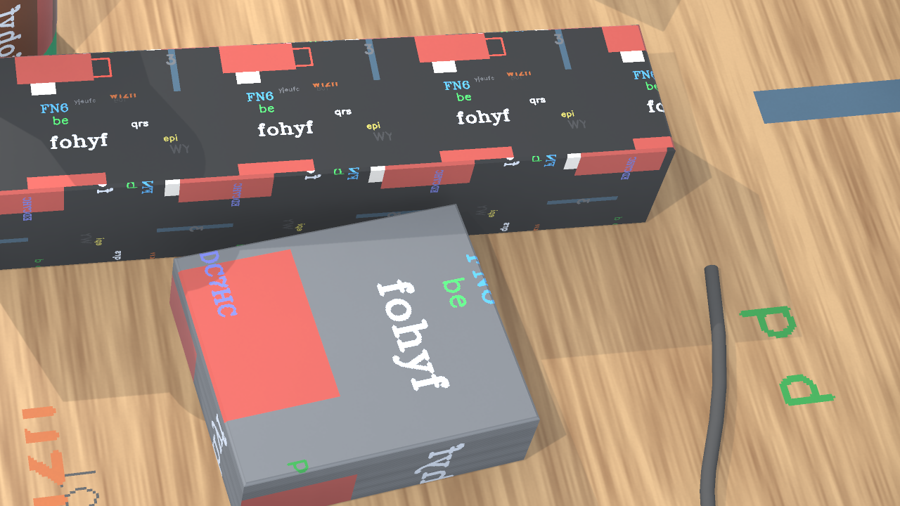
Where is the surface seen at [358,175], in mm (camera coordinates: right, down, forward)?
(-25, -21, 578)

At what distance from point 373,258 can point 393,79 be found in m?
0.053

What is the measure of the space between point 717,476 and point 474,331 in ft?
0.262

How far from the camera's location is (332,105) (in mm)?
586

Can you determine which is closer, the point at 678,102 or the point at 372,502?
the point at 372,502

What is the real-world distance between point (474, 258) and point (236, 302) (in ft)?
0.218

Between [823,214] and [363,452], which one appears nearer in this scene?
[363,452]

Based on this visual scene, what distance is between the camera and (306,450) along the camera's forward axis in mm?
544

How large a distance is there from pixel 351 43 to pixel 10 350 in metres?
0.126

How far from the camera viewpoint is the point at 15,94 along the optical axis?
0.572 m

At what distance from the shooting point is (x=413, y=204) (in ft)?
1.956

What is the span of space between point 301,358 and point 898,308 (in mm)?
183

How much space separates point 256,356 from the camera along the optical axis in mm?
556

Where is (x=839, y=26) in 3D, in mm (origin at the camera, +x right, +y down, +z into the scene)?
(124, -72, 682)

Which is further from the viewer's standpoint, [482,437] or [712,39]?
[712,39]

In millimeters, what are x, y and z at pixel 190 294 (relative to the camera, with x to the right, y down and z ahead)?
(-68, 11, 563)

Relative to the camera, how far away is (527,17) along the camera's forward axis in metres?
0.664

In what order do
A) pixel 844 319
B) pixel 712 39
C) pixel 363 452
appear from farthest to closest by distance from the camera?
pixel 712 39
pixel 844 319
pixel 363 452

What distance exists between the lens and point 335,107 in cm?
58.6

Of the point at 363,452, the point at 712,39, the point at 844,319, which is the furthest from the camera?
the point at 712,39

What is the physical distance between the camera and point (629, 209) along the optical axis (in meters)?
0.620

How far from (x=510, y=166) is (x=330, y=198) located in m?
0.050

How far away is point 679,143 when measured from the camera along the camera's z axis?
25.47 inches
